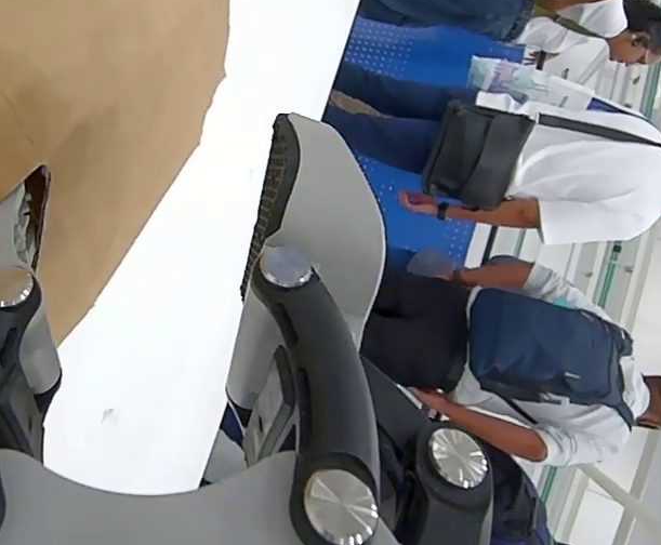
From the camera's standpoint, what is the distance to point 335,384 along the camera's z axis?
80 mm

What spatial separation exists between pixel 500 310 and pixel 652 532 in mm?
3274

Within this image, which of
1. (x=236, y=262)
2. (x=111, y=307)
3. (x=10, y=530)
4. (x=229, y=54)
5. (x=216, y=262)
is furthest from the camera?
(x=236, y=262)

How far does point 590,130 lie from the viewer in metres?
1.73

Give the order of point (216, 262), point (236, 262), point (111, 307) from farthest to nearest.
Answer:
point (236, 262) > point (216, 262) > point (111, 307)

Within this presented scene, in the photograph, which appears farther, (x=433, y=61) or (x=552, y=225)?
(x=433, y=61)

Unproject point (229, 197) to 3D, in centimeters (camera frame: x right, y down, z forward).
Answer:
(-5.7, -3.9, 29.6)

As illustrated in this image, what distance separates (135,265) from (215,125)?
0.08 metres

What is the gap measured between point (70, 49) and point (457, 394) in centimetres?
213.8

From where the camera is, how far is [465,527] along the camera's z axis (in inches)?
3.16

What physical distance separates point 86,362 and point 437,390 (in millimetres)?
2085

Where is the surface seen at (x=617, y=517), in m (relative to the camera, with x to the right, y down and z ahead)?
(1.988, 1.716, 4.655)

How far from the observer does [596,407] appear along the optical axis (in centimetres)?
204.8

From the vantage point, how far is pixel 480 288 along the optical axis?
2.19 meters

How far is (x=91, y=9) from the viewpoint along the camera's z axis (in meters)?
0.12

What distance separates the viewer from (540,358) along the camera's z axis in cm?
203.2

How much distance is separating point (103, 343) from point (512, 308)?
2.02m

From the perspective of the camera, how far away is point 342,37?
438 mm

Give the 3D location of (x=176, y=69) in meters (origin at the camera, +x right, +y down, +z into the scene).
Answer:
(-0.056, -0.073, 0.181)

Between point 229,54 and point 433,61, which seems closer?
point 229,54

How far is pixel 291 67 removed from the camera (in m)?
0.33

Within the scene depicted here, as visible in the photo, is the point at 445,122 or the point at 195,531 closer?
the point at 195,531

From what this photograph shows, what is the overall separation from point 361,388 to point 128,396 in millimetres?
198
